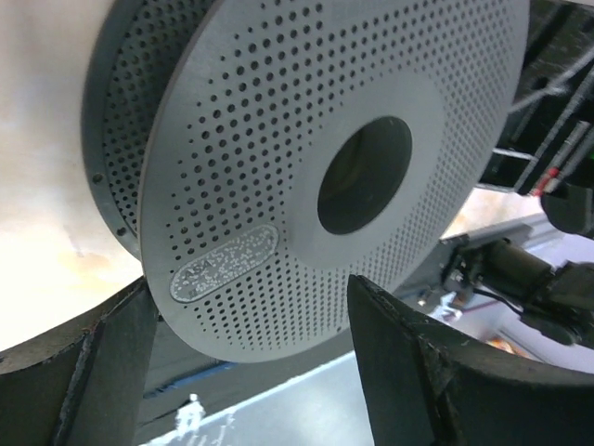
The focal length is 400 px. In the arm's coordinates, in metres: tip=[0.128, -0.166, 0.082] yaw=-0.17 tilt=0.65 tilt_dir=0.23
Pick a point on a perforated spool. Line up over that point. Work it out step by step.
Perforated spool: at (300, 69)
Spot straight below the gripper: (253, 275)
Offset right in the image ≈ 0.014 m
Offset up in the image ≈ 0.072 m
Image right, in the arm's axes = (cos(yaw), sin(yaw)) = (cos(-0.17), sin(-0.17)) = (0.986, -0.169)
Image up, in the arm's axes = (-sin(yaw), cos(yaw)) = (0.169, 0.986)
Move = offset right · image right + offset up · image up = 0.014 · (0.986, -0.169) + 0.072 · (0.169, 0.986) = (0.026, 0.069) m
New position = tip + move = (0.128, -0.166) + (0.026, 0.069) = (0.154, -0.097) m
Distance to move = √(0.026² + 0.069²) = 0.074 m
Lined up to begin with (within 0.02 m)? 0.074 ≥ 0.02, so no
